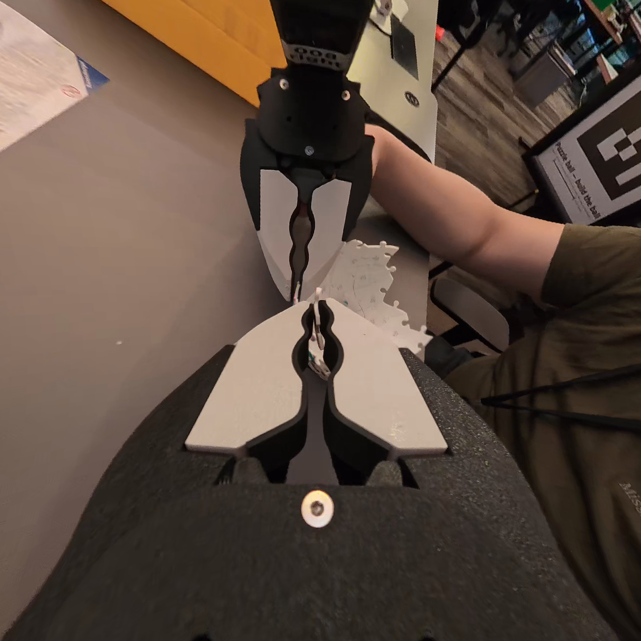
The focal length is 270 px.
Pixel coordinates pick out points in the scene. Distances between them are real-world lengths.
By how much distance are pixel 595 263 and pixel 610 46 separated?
4.971 m

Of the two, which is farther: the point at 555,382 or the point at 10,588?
the point at 555,382

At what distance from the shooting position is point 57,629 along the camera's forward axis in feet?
0.121

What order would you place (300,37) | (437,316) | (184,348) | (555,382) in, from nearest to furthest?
(300,37) < (184,348) < (555,382) < (437,316)

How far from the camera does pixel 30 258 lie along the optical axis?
0.615 ft

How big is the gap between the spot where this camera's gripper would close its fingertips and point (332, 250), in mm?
68

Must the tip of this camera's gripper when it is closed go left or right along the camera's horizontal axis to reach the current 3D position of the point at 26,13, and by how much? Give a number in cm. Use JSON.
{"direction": "left", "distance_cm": 25.7}

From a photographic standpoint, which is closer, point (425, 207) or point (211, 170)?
point (211, 170)

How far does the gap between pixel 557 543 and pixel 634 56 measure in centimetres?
663.3

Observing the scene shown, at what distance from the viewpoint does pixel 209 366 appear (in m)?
0.086

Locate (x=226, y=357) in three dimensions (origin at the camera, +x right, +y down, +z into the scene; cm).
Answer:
(-3.1, 1.2, 9.0)

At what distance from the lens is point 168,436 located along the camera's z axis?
2.56 inches

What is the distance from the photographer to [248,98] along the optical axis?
0.314m

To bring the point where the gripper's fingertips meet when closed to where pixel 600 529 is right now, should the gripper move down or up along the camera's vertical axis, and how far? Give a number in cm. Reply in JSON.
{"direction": "down", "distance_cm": 19.7}

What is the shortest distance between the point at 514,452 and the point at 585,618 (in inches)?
14.34

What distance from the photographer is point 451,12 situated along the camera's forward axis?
144.6 cm

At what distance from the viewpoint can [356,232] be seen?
33.8 centimetres

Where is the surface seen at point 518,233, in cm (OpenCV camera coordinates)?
(27.0, -11.8, 36.5)

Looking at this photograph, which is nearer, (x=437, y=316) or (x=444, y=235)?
(x=444, y=235)

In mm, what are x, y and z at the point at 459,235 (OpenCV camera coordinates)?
(189, -114, 364)

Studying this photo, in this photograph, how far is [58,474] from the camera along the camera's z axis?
0.535ft

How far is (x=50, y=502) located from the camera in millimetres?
158

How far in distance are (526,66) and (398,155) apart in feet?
14.632

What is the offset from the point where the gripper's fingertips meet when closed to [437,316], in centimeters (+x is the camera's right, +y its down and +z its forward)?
(61.3, -1.2, 126.7)

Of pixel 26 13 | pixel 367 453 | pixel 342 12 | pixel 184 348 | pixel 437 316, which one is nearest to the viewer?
pixel 367 453

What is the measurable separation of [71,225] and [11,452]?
0.157 meters

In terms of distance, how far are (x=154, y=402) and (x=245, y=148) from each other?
0.189 m
